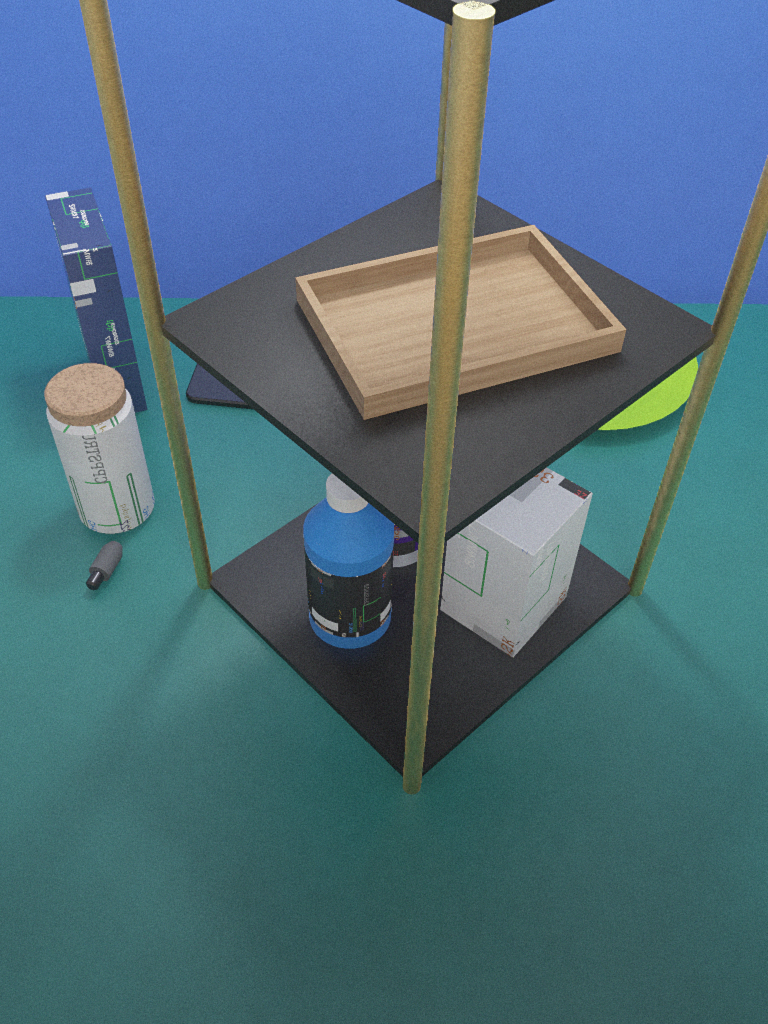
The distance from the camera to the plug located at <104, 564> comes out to 81.6 cm.
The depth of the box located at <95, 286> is 84.5 cm.
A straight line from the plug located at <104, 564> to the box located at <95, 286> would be 23.5 cm long.
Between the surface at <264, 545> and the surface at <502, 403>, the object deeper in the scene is the surface at <264, 545>.
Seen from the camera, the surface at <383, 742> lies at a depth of 72.4 cm.
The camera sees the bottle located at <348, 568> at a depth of 70.2 cm.
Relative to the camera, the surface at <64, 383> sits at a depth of 77.4 cm.
